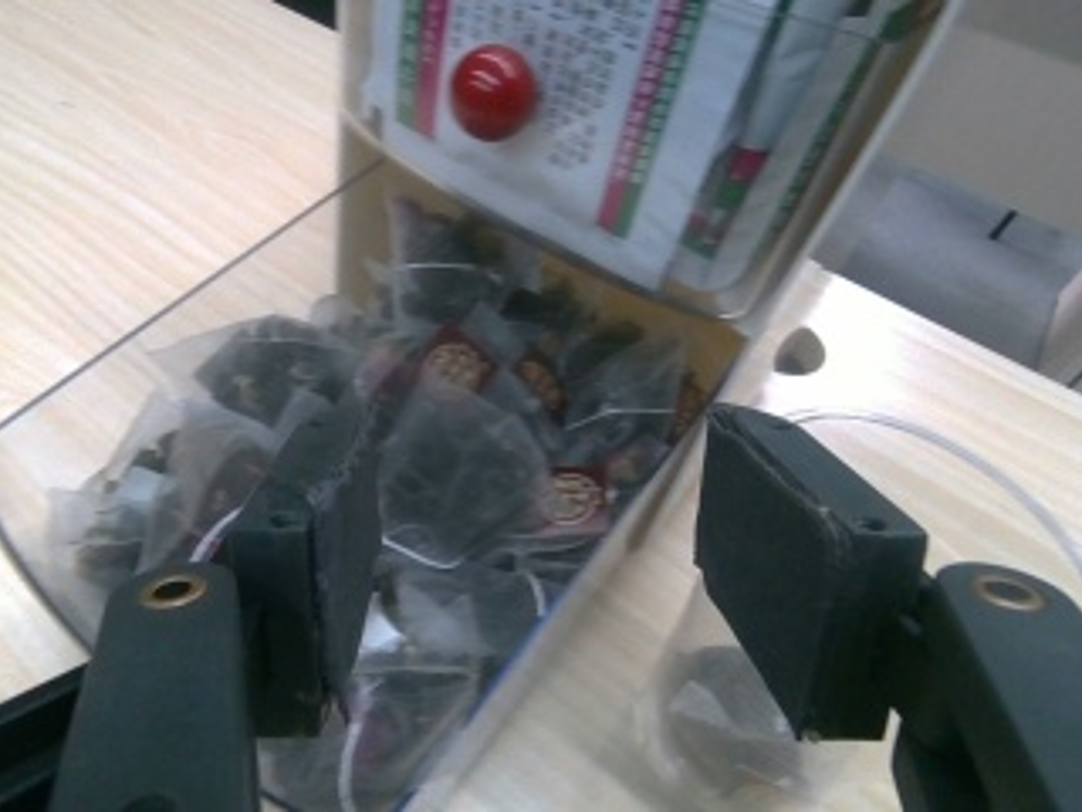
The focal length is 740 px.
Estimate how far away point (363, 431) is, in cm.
9.5
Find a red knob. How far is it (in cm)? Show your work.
Position in the image: (495, 82)
Opposite edges: (451, 93), (535, 93)
Span in the image = 535 - 451 = 84 px
Physical span ≈ 1.6 cm
Depth = focal length * physical span / span in the image = 740 * 1.6 / 84 = 14.1 cm
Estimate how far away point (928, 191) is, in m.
1.95
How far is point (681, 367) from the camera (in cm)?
20.2
